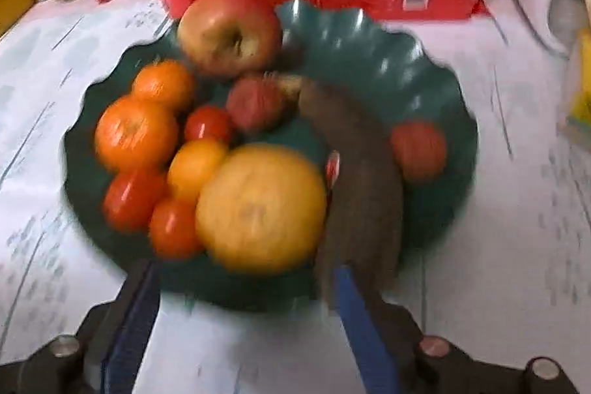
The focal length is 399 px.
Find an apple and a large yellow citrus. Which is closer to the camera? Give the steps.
Apple: at (230, 30), depth ≈ 23.5 cm
Large yellow citrus: at (260, 207), depth ≈ 15.4 cm
Depths: 15.4 < 23.5
Answer: large yellow citrus
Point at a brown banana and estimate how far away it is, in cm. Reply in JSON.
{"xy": [360, 186], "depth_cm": 16.3}
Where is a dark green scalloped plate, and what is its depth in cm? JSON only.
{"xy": [435, 80], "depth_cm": 23.0}
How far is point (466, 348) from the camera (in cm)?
14.7
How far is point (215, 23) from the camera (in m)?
0.233
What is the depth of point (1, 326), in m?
0.180
